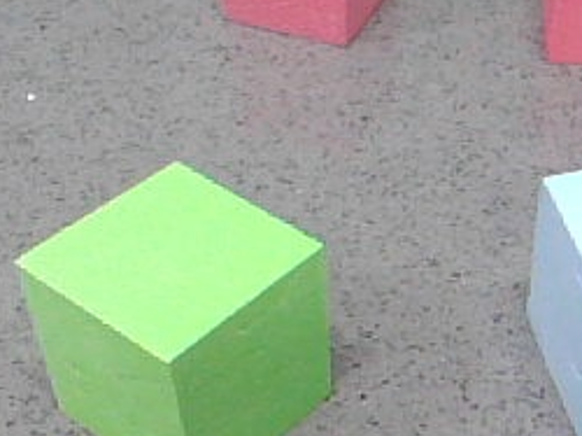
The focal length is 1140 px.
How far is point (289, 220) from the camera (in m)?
0.421
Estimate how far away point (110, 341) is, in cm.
30.0
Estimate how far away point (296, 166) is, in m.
0.442
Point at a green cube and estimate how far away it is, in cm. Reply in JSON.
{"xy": [178, 301], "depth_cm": 30.1}
